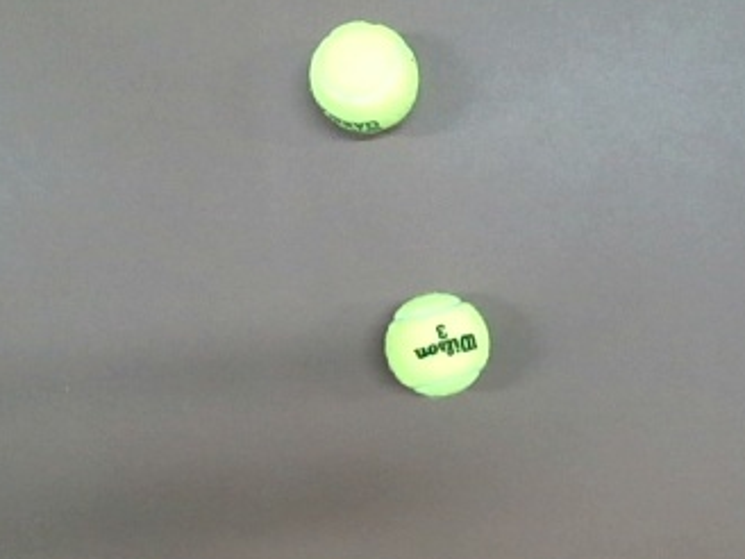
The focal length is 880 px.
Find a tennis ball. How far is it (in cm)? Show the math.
Pixel: (364, 67)
Edges: (325, 38), (404, 116)
Span in pixels = √((404 - 325)² + (116 - 38)²) = 111 px
Actual span ≈ 6.7 cm
Distance from the camera = focal length · actual span / span in pixels = 880 · 6.7 / 111 = 53.1 cm
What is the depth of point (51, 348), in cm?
63.3
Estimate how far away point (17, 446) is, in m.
0.648
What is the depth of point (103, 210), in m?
0.614
